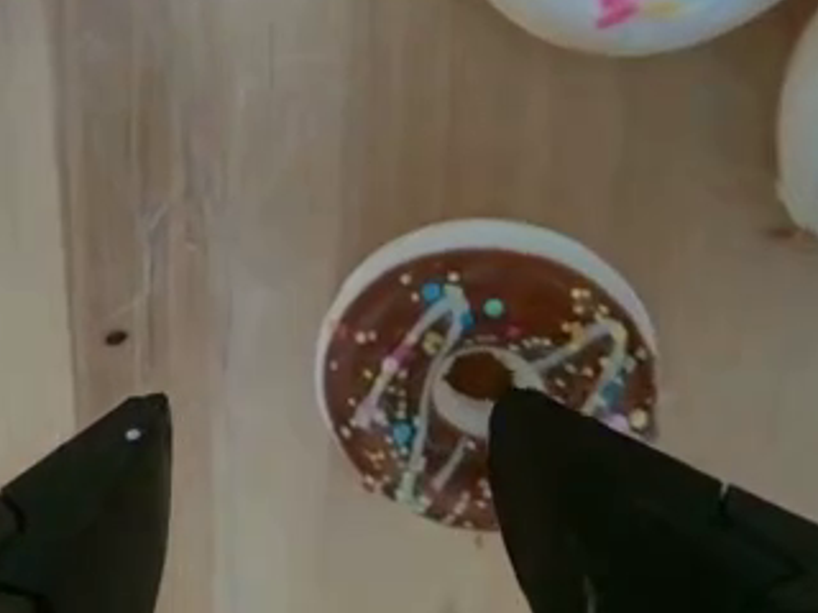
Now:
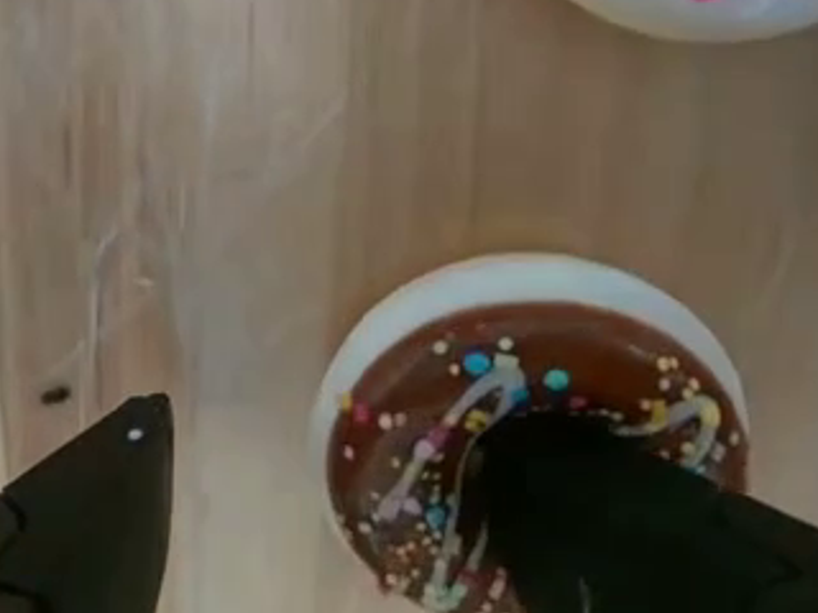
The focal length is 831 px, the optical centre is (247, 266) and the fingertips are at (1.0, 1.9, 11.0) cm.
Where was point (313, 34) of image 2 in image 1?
[319, 47]
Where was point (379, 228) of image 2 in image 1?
[371, 200]
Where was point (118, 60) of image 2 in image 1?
[168, 68]
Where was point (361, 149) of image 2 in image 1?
[358, 137]
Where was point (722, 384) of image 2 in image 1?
[627, 310]
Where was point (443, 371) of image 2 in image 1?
[407, 299]
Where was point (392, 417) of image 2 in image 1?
[365, 334]
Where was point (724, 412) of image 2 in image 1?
[630, 331]
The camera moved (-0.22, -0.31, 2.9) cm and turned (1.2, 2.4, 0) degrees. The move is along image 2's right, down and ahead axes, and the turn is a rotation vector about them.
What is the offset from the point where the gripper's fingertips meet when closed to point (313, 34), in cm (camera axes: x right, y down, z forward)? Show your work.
Same point in image 1: (319, 47)
Lens distortion: small
Corrected for the turn = (319, 47) rotated by (-1.2, -2.4, 0) degrees = (284, 66)
Parallax in y = 66 - 34 = 32 px
Pixels from centre = 66 - 266 = -200 px
Depth = (focal length * move down - pixels from centre * move ahead) / parallax = (831 * (-0.31) - (-200) * 2.9) / 32 = (-257.61 - (-580)) / 32 = 322.39 / 32 = 10.1 cm
Right of the camera = (x - centre x) * depth / focal length = (313 - 247) * 10.1 / 831 = 0.8 cm
Down from the camera = (y - centre y) * depth / focal length = (34 - 266) * 10.1 / 831 = -2.8 cm
Offset = (right, down, depth) - fingertips = (0.8, -2.8, 10.1) - (1.0, 1.9, 11.0) = (-0.2, -4.7, -0.9) cm
Between the fingers? no
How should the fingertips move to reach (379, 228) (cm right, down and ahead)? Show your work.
Same point in image 1: (371, 200)
Lens distortion: small
Corrected for the turn = (371, 200) rotated by (-1.2, -2.4, 0) degrees = (335, 218)
Parallax in x = 335 - 379 = -44 px
Pixels from centre = 335 - 247 = 88 px
Depth = (focal length * move right - pixels from centre * move ahead) / parallax = (831 * (-0.22) - 88 * 2.9) / (-44) = (-182.82 - 255.2) / (-44) = -438.02 / (-44) = 10.0 cm
Right of the camera = (x - centre x) * depth / focal length = (379 - 247) * 10.0 / 831 = 1.6 cm
Down from the camera = (y - centre y) * depth / focal length = (228 - 266) * 10.0 / 831 = -0.5 cm
Offset = (right, down, depth) - fingertips = (1.6, -0.5, 10.0) - (1.0, 1.9, 11.0) = (0.6, -2.4, -1.0) cm
Between the fingers? no
